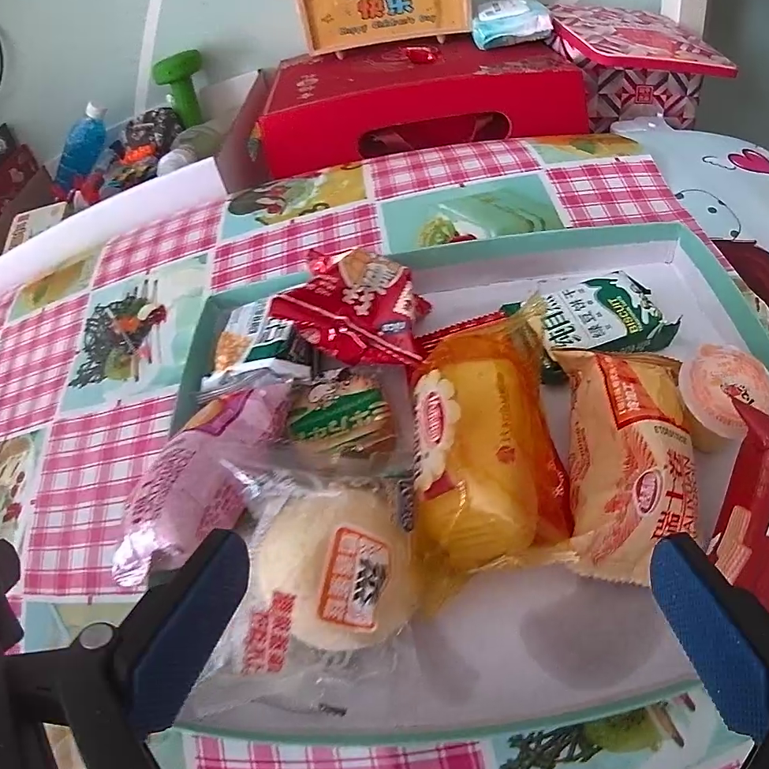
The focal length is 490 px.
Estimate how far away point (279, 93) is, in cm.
42.9
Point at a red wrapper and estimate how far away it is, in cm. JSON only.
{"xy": [359, 308], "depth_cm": 21.2}
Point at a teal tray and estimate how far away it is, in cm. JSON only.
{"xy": [765, 340], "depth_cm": 20.1}
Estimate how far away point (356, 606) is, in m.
0.132
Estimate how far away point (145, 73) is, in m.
0.486
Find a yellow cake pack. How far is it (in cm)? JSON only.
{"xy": [485, 451], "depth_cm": 15.0}
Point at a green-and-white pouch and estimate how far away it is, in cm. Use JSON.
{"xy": [603, 316], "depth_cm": 22.0}
